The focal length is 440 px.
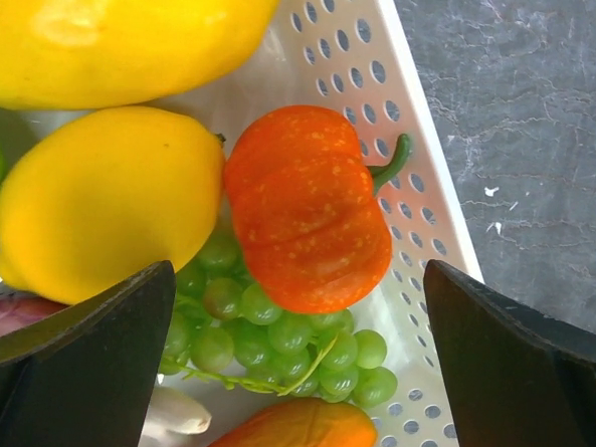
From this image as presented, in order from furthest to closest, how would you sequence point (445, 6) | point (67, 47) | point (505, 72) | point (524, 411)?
point (505, 72)
point (445, 6)
point (67, 47)
point (524, 411)

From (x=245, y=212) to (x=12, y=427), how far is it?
0.096 m

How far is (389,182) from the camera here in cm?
18.4

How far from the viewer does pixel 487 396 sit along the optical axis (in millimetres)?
98

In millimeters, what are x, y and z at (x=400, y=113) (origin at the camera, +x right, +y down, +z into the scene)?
(36, -39, 153)

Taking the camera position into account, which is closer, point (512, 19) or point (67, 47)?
point (67, 47)

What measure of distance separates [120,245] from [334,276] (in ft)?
0.237

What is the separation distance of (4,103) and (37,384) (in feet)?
0.366

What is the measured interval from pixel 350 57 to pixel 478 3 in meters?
0.130

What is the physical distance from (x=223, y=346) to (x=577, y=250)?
26.2 cm

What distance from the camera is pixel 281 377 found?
0.648 feet

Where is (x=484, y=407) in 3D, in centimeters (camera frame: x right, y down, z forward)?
(4.3, 4.3, 10.0)

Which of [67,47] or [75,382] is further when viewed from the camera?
[67,47]

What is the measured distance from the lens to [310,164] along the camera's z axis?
14.5 cm

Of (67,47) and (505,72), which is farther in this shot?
(505,72)

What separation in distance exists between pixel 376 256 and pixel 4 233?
12.2cm

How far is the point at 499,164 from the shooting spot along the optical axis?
266 mm

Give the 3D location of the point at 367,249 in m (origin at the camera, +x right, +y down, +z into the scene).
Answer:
(0.024, 0.009, 0.149)

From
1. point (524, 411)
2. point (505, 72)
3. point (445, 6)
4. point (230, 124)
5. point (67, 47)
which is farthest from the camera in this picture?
point (505, 72)

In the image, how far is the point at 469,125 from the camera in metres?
0.254

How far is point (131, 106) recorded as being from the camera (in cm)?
15.5

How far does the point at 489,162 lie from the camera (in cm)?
26.4

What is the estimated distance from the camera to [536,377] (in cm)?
7.8
